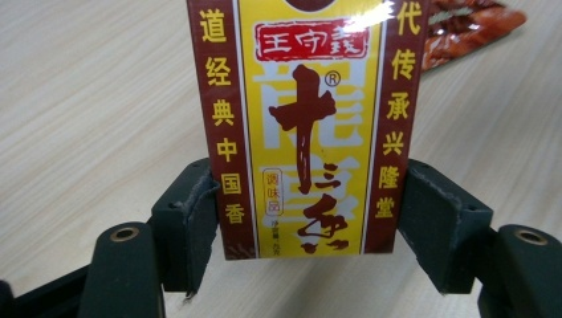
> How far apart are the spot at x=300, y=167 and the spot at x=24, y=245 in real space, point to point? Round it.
18 cm.
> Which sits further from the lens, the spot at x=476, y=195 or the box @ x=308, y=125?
The spot at x=476, y=195.
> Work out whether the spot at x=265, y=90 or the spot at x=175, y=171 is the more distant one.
The spot at x=175, y=171.
